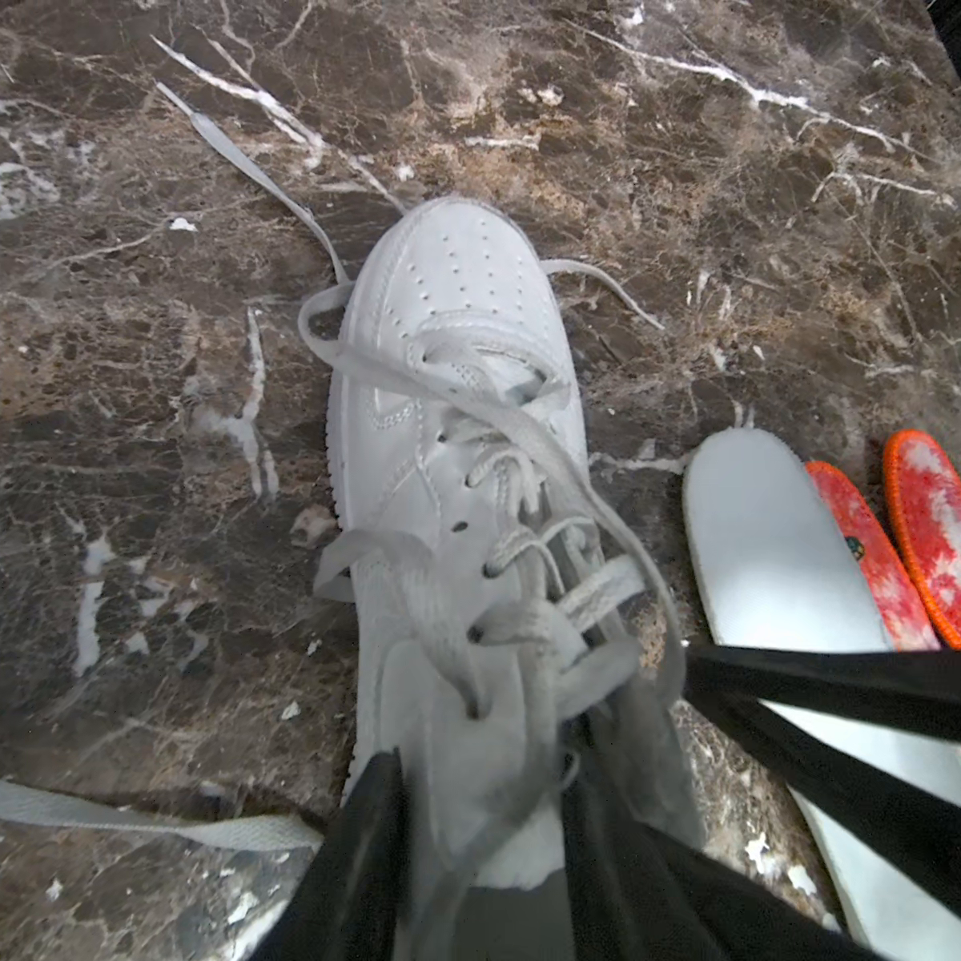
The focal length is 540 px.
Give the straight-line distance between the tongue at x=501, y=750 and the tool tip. Approximately 0.018 metres.
